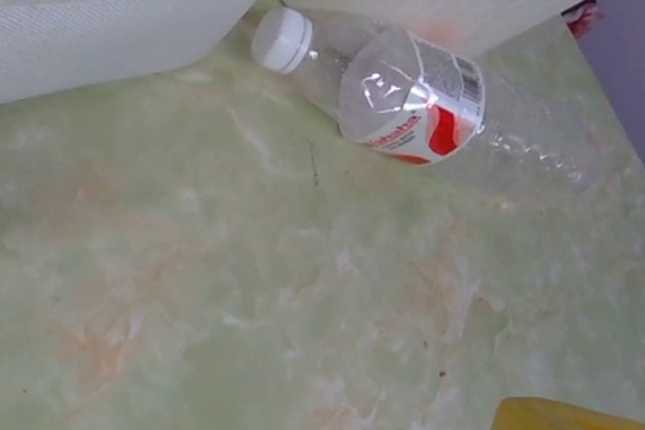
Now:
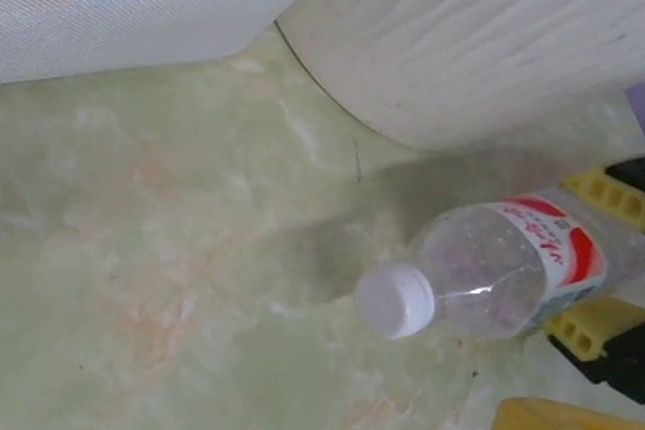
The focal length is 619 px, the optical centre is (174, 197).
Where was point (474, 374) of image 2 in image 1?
[441, 374]
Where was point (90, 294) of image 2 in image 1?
[32, 317]
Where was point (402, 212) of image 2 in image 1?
[362, 214]
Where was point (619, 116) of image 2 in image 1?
[590, 103]
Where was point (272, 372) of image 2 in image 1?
[226, 385]
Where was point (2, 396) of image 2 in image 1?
out of view
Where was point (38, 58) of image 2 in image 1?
out of view
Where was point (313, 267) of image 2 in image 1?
[267, 276]
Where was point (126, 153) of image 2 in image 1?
[68, 172]
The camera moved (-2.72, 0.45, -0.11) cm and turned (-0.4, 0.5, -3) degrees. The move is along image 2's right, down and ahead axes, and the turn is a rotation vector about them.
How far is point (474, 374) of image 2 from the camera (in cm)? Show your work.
In image 1: (441, 374)
Lens distortion: small
With the camera's turn undone = (441, 374) rotated by (0.4, -0.5, 3) degrees = (425, 382)
Shift in x = 425 − 474 = -49 px
Pixels from centre = 425 − 174 = 251 px
Depth = (focal length × move right − pixels from centre × move ahead) / shift = (619 × (-2.72) − 251 × (-0.11)) / (-49) = (-1683.68 − (-27.61)) / (-49) = -1656.07 / (-49) = 33.8 cm
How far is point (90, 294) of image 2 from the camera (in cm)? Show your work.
In image 1: (32, 317)
Lens distortion: small
With the camera's turn undone = (32, 317) rotated by (0.4, -0.5, 3) degrees = (21, 305)
Shift in x = 21 − 90 = -69 px
Pixels from centre = 21 − 174 = -153 px
Depth = (focal length × move right − pixels from centre × move ahead) / shift = (619 × (-2.72) − (-153) × (-0.11)) / (-69) = (-1683.68 − 16.83) / (-69) = -1700.51 / (-69) = 24.6 cm
